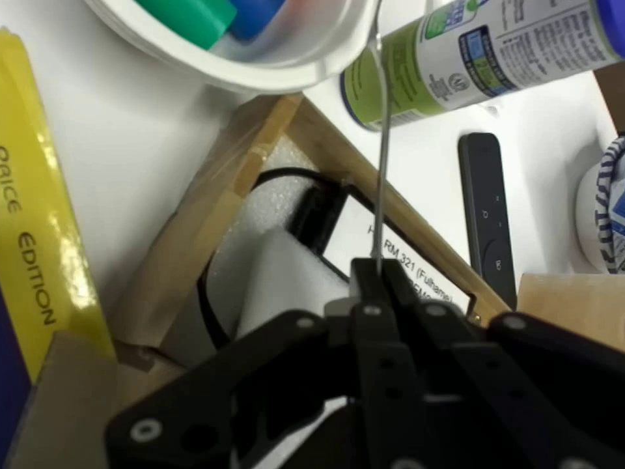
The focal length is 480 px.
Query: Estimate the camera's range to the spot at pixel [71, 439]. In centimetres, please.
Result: 10.5 centimetres
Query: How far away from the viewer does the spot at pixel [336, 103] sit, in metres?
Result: 0.271 metres
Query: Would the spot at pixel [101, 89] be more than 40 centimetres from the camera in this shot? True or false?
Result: false
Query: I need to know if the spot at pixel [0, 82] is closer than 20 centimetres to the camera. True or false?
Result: true
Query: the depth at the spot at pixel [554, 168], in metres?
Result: 0.443 metres
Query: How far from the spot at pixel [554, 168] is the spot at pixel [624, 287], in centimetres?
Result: 14.4 centimetres
